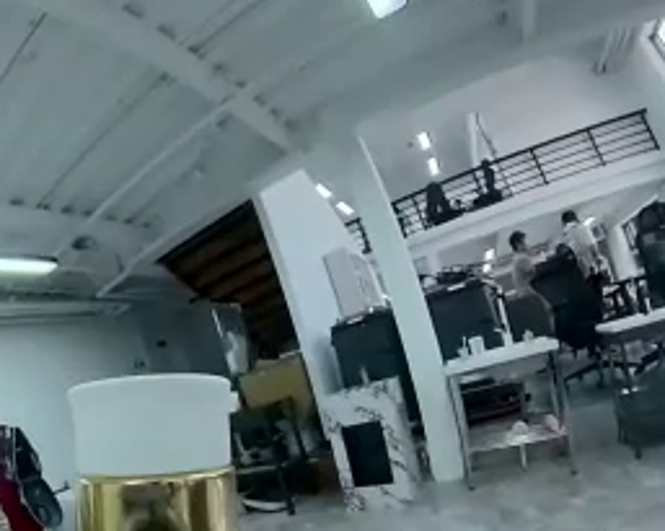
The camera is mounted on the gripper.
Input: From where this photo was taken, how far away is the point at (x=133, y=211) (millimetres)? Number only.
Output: 3425
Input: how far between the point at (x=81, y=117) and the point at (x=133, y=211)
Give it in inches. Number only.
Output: 53.2
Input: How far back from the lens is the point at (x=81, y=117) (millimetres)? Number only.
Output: 2187
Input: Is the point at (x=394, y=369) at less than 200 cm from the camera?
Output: No.
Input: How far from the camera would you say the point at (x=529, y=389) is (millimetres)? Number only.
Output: 2780
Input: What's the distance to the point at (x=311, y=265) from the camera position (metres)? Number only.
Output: 4.135
